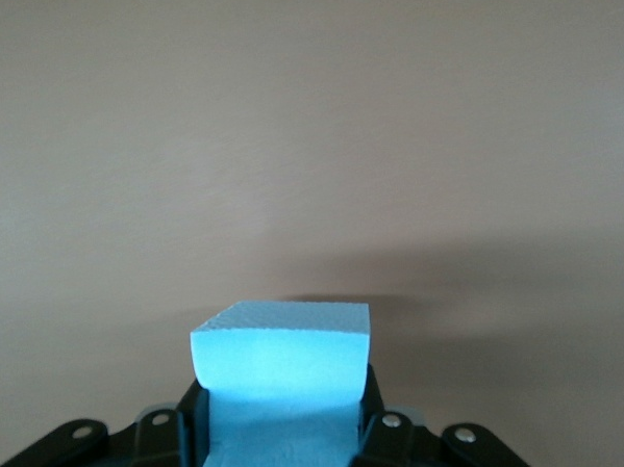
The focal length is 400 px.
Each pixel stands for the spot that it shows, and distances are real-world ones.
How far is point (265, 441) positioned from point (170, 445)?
0.036m

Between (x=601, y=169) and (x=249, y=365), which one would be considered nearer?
(x=249, y=365)

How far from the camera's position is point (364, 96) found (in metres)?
0.230

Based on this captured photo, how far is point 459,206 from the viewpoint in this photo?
8.96 inches

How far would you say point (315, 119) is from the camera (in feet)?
0.763

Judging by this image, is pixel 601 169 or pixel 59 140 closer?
pixel 601 169

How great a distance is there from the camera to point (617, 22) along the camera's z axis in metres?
0.219

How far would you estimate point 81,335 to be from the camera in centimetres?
24.5

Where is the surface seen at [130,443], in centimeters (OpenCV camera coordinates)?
(-5.0, 5.9, 11.1)

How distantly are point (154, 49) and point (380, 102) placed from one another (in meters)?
0.137

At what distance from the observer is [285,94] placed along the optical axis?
23.4 cm

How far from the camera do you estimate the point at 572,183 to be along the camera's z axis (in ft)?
0.730

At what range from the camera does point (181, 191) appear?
239mm

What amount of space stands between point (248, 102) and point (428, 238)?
0.131 meters

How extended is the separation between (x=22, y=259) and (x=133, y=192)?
0.082 metres

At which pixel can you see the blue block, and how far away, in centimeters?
(281,366), 12.8 centimeters

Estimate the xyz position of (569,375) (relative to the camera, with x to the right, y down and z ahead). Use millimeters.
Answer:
(147, 82, 225)

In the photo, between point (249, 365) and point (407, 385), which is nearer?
point (249, 365)
